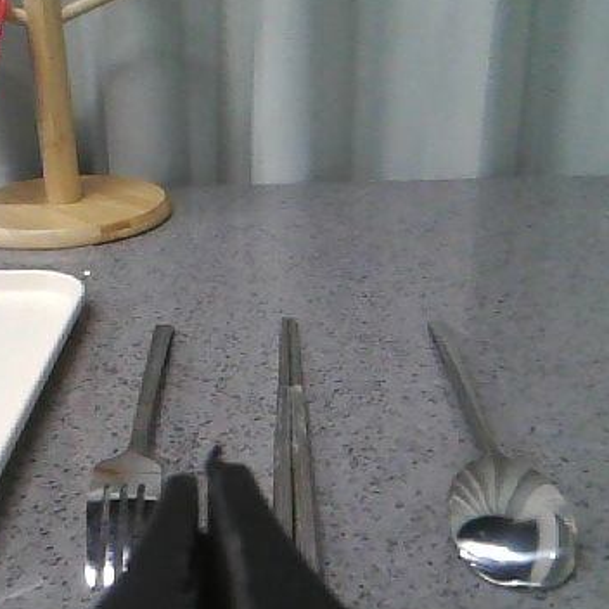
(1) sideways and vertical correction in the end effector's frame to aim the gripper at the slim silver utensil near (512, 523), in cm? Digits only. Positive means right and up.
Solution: [9.2, -8.2]
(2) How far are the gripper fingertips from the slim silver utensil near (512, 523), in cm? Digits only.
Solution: 17.1
